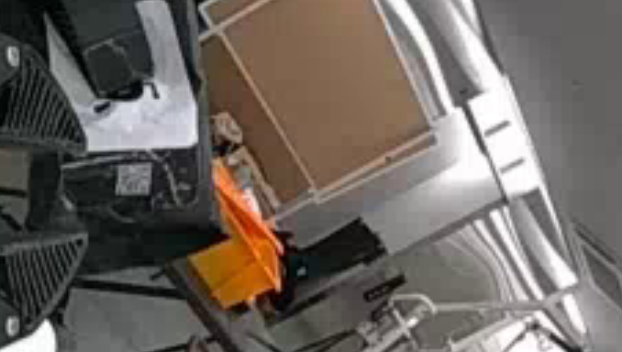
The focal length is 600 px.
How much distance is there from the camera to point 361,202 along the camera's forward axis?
17.664 feet

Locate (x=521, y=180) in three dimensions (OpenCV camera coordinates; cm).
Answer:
(171.2, 3.6, 500.4)

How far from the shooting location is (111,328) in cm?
248.1

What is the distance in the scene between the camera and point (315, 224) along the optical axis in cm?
537.4

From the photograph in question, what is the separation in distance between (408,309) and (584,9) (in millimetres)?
1956

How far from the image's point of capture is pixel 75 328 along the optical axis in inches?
88.18

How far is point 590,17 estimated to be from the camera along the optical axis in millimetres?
3359

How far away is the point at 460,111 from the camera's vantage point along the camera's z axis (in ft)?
15.95

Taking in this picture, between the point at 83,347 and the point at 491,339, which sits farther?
the point at 491,339

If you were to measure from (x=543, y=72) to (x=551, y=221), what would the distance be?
5.499 ft

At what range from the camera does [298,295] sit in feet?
16.71

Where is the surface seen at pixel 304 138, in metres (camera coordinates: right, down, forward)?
(-0.050, -0.234, 3.795)

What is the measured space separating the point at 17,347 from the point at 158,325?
234.2 cm

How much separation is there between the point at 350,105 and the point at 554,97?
4.825 ft

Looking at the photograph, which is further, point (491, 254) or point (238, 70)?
point (491, 254)

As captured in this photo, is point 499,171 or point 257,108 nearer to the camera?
point 257,108

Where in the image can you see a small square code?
(133,180)

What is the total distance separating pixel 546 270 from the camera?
215.47 inches
